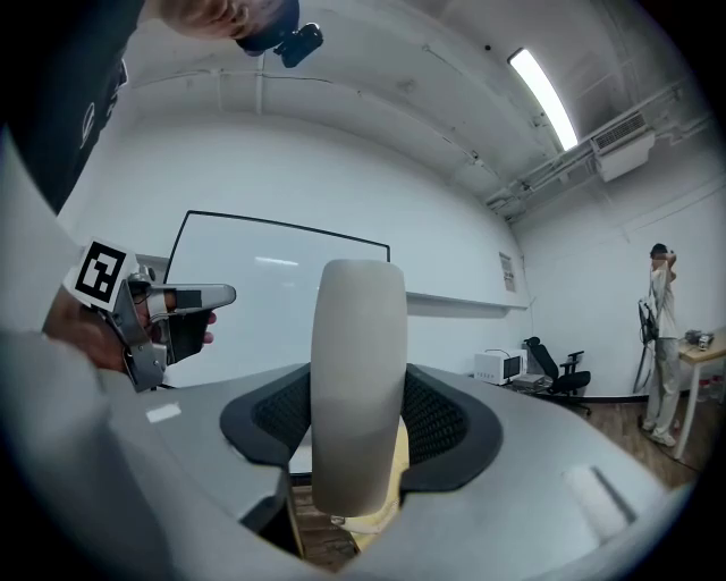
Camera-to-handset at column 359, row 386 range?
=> ~0.07m
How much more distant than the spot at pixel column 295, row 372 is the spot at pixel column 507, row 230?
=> ~2.33m
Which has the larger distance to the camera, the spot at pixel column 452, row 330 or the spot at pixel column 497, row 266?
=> The spot at pixel column 497, row 266
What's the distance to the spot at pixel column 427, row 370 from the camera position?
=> ~0.08m
